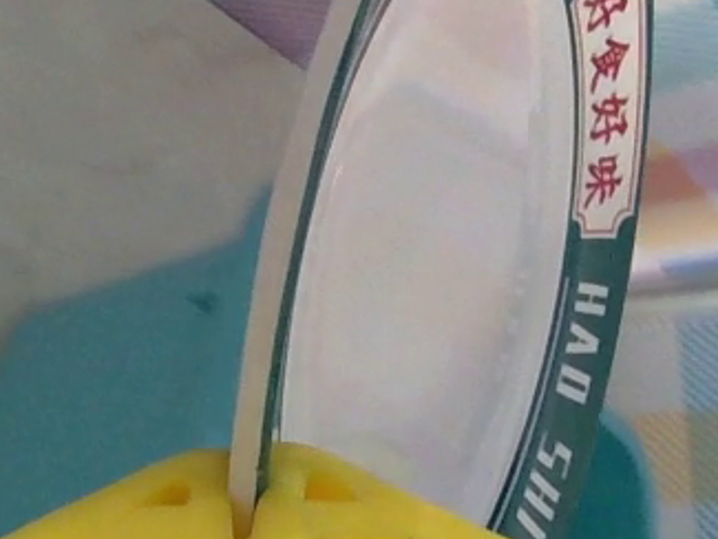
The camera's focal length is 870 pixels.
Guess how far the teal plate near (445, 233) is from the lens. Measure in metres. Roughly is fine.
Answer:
0.18 metres
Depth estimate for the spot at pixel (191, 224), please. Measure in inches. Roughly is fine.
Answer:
20 inches
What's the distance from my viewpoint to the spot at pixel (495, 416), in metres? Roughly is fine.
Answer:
0.21 metres
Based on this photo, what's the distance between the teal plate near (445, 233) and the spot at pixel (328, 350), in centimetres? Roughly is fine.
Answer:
4 centimetres
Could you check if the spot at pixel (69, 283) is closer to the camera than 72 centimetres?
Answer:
Yes
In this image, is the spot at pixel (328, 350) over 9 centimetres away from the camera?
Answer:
Yes
